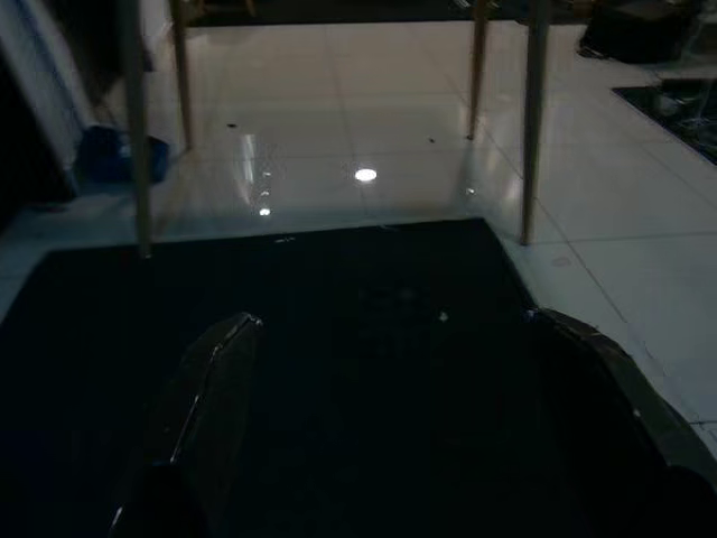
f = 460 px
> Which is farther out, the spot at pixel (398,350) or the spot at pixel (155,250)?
The spot at pixel (155,250)
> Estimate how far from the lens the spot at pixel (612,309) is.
1.13 metres
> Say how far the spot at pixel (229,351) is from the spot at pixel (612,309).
1.23 metres
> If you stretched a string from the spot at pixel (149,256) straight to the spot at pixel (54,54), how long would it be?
0.71 metres
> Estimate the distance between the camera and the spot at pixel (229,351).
0.09 metres
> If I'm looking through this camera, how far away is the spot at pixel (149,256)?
1.26 metres
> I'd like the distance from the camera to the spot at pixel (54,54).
1.38 metres
